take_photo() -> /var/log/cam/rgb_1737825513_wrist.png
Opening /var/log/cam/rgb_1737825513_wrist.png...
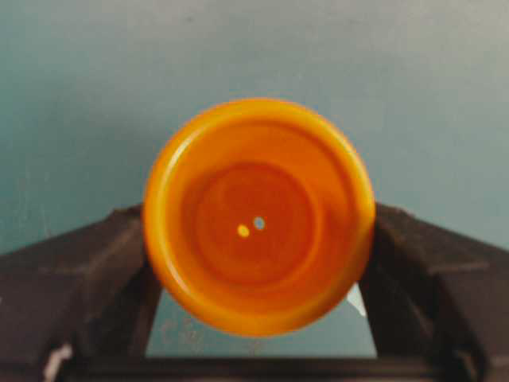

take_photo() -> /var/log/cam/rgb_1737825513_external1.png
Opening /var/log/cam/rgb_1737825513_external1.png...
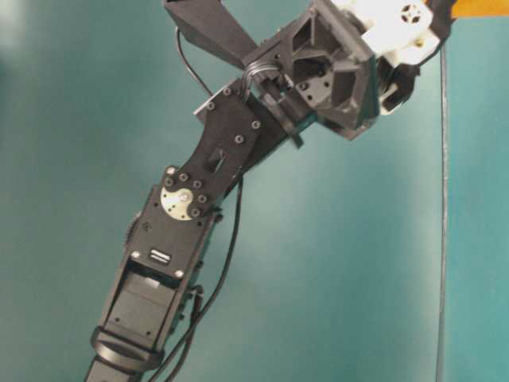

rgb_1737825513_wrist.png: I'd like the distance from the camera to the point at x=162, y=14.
26 centimetres.
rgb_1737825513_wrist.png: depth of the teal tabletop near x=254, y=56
26 centimetres.
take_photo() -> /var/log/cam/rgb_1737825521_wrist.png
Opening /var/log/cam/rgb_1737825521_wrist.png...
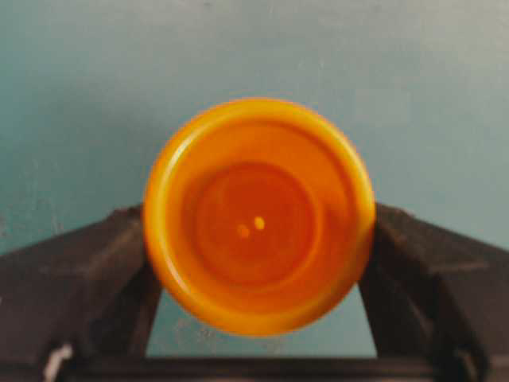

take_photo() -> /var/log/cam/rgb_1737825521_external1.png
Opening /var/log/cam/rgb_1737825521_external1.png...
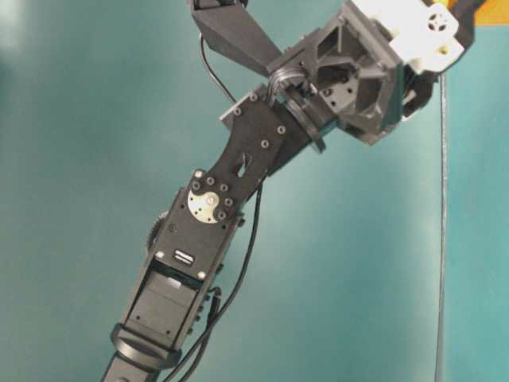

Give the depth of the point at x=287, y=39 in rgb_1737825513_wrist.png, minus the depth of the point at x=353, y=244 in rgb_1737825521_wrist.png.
14 centimetres.
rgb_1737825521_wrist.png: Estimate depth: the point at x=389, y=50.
25 centimetres.
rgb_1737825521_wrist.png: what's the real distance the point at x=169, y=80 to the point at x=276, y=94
5 centimetres.
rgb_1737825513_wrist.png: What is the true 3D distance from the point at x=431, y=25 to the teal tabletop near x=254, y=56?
10 centimetres.
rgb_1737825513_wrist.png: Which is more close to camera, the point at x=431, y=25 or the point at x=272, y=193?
The point at x=272, y=193.
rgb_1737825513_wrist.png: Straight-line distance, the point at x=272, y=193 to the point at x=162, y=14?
15 centimetres.
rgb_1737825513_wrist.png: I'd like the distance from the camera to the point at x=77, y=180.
25 centimetres.
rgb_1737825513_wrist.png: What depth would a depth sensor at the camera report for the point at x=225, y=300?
12 centimetres.
